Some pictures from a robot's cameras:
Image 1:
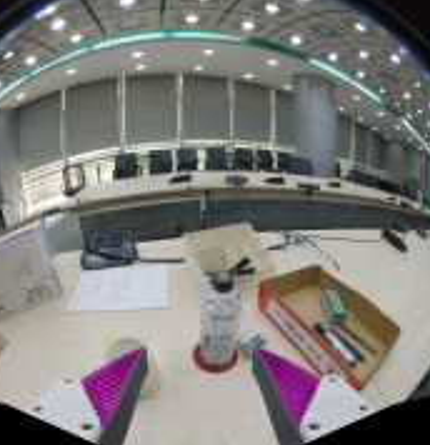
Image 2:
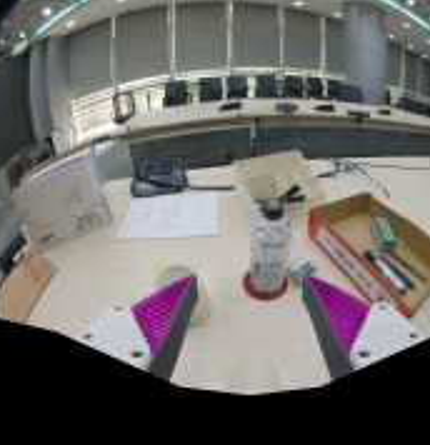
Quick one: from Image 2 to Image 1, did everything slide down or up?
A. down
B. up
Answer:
A
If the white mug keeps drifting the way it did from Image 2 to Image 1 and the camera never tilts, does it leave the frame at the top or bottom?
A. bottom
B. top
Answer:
A
